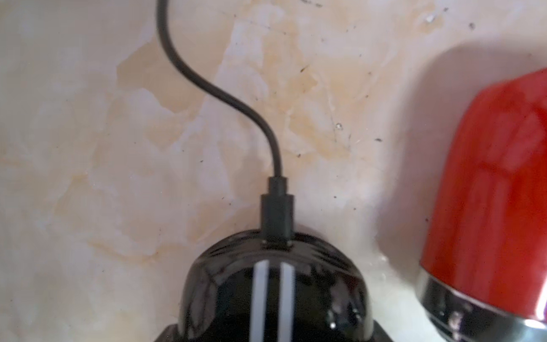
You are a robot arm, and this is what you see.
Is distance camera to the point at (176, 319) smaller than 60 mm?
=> no
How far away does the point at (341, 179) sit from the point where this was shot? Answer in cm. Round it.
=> 9 cm
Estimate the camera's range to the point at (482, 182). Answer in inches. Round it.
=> 3 in
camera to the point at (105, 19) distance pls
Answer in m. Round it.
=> 0.10 m
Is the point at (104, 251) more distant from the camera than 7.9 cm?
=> yes
